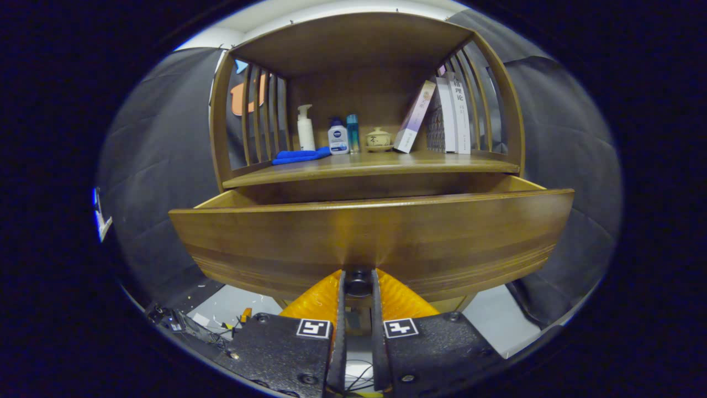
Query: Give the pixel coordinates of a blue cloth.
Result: column 300, row 156
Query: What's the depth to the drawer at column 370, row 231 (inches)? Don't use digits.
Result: Five inches
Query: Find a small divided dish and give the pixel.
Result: Not found
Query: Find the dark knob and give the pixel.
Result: column 358, row 287
